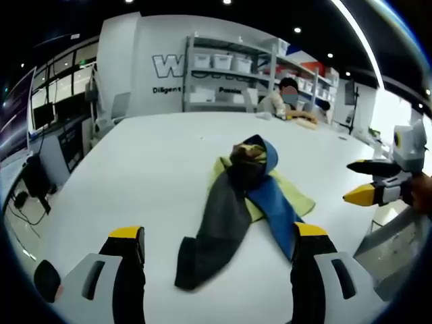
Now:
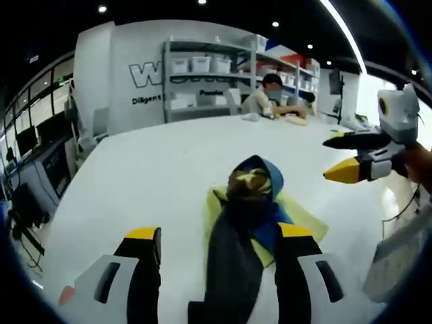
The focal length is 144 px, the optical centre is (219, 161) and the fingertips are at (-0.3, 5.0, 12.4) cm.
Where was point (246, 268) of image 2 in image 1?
[236, 219]
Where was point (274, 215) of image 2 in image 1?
[267, 185]
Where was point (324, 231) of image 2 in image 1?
[310, 207]
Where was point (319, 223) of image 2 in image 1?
[308, 200]
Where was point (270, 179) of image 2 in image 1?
[266, 153]
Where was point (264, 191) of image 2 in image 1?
[260, 160]
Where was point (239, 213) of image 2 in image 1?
[239, 174]
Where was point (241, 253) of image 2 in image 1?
[234, 206]
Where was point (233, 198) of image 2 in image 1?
[235, 161]
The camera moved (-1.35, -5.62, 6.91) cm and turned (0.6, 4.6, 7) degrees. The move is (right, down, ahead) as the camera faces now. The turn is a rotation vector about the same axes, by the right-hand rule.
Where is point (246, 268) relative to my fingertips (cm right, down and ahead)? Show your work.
In image 1: (236, 219)
Lens distortion: too large to triangulate
Estimated depth ≈ 13.9 cm
Right of the camera ≈ 3.3 cm
Down from the camera ≈ 13.3 cm
From the fingertips = (right, down, depth) - fingertips = (3.3, 13.3, 13.9) - (-0.3, 5.0, 12.4) = (3.6, 8.3, 1.5) cm
Is that point where the fingertips would close? no
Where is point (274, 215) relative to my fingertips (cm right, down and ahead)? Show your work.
In image 1: (267, 185)
Lens distortion: too large to triangulate
Estimated depth ≈ 23.2 cm
Right of the camera ≈ 10.0 cm
Down from the camera ≈ 9.7 cm
From the fingertips = (right, down, depth) - fingertips = (10.0, 9.7, 23.2) - (-0.3, 5.0, 12.4) = (10.3, 4.7, 10.8) cm
Is that point where the fingertips would close? no
